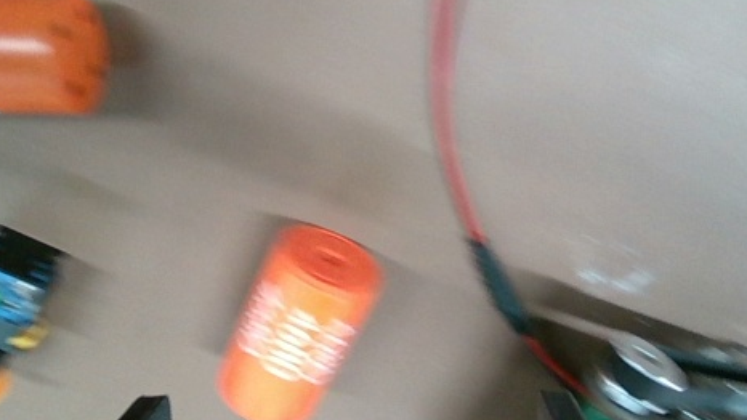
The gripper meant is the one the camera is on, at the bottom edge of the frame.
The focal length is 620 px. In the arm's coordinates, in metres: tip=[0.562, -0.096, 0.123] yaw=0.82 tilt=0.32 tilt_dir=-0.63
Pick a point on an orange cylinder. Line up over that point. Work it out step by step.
Orange cylinder: pixel (319, 281)
Spot straight below the gripper: (362, 197)
Gap right in the picture ≈ -0.018 m
Gap up in the picture ≈ -0.018 m
Picture right, in the arm's axes = (cos(yaw), sin(yaw)) = (cos(0.82), sin(0.82)) = (0.682, 0.731)
Picture up, in the arm's axes = (-sin(yaw), cos(yaw)) = (-0.731, 0.682)
Move = gap right · picture right + gap up · picture up = -0.018 · (0.682, 0.731) + (-0.018) · (-0.731, 0.682) = (0.001, -0.025) m
Goal = tip + move = (0.562, -0.096) + (0.001, -0.025) = (0.563, -0.121) m
Distance to move = √(0.001² + (-0.025)²) = 0.025 m
Lined up already (within 0.02 m)? 0.025 ≥ 0.02, so no
